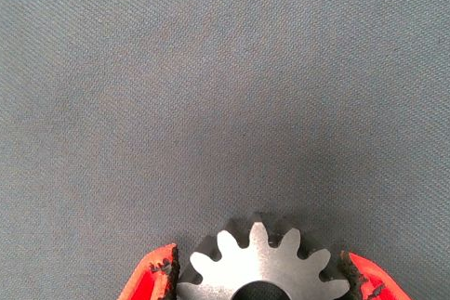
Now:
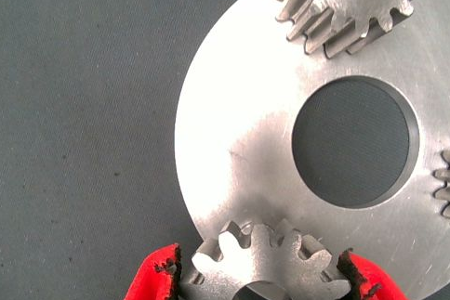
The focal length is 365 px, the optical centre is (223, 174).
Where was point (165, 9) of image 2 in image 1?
out of view
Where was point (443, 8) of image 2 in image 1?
out of view
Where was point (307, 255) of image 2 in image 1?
on the gripper
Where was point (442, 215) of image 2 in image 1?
out of view
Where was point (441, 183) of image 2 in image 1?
out of view
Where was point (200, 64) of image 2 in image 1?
out of view
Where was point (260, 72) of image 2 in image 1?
out of view
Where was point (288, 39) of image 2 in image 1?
out of view
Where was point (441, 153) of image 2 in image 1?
out of view
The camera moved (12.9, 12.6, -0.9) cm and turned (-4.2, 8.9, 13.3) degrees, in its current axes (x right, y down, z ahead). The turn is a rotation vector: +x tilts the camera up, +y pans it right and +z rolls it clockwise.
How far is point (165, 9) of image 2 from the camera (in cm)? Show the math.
In image 1: out of view, so can't triangulate
Depth by eye ≈ 13.7 cm
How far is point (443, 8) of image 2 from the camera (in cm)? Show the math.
In image 1: out of view, so can't triangulate
Depth by eye ≈ 13.6 cm
